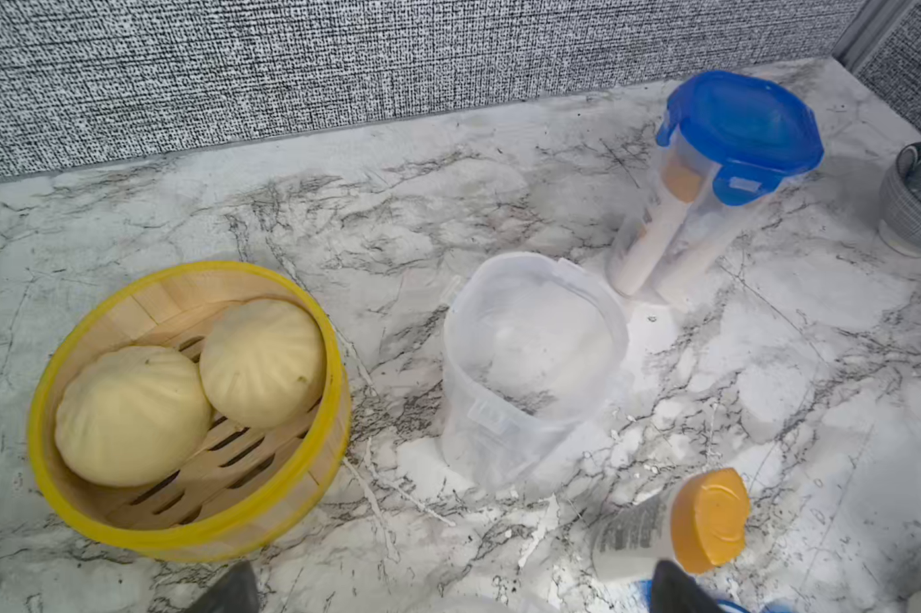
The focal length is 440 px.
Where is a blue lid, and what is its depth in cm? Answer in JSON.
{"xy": [744, 121], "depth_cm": 25.8}
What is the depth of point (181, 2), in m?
0.365
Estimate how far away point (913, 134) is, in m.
0.508
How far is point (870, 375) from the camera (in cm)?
35.2
